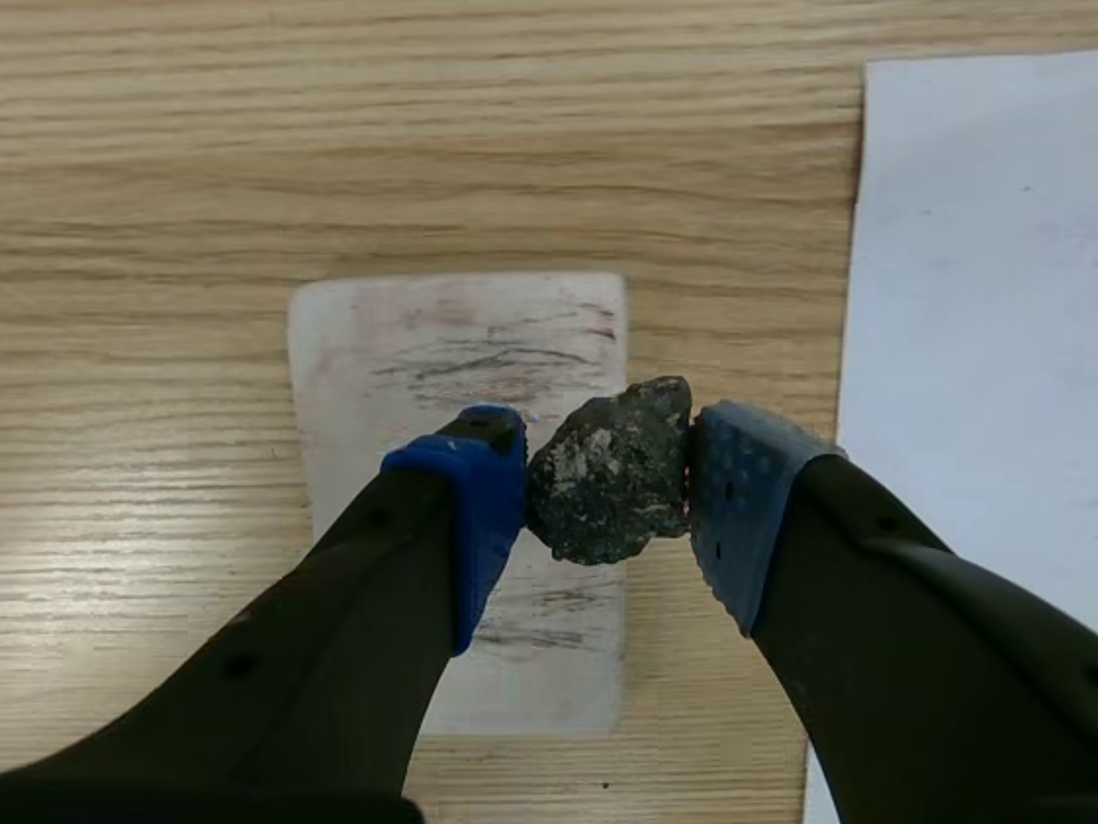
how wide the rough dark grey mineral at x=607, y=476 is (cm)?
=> roughly 3 centimetres
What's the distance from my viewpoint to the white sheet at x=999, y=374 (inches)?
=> Its depth is about 6 inches.
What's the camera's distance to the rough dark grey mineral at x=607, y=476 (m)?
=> It's roughly 0.13 metres from the lens.
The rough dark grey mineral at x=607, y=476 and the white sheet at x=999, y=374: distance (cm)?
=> Just about 9 centimetres.
